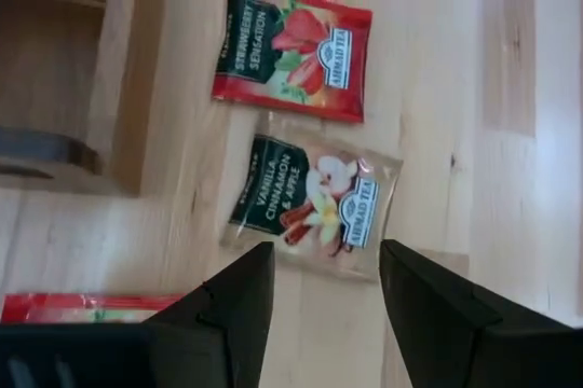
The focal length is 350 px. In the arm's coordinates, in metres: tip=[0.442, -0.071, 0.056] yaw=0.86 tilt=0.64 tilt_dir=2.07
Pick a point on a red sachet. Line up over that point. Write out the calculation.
Red sachet: pixel (294, 50)
Going straight down, the gripper lands at: (290, 266)
Gap right in the picture ≈ -0.001 m
Gap up in the picture ≈ 0.104 m
Picture right, in the arm's axes = (cos(yaw), sin(yaw)) = (cos(0.86), sin(0.86)) = (0.652, 0.758)
Picture up, in the arm's axes = (-sin(yaw), cos(yaw)) = (-0.758, 0.652)
Move = gap right × picture right + gap up × picture up = -0.001 × (0.652, 0.758) + 0.104 × (-0.758, 0.652) = (-0.079, 0.067) m
Target = tip + move = (0.442, -0.071) + (-0.079, 0.067) = (0.363, -0.004) m
Distance to move = √((-0.079)² + 0.067²) = 0.104 m
Lined up already (within 0.02 m)? 0.104 ≥ 0.02, so no
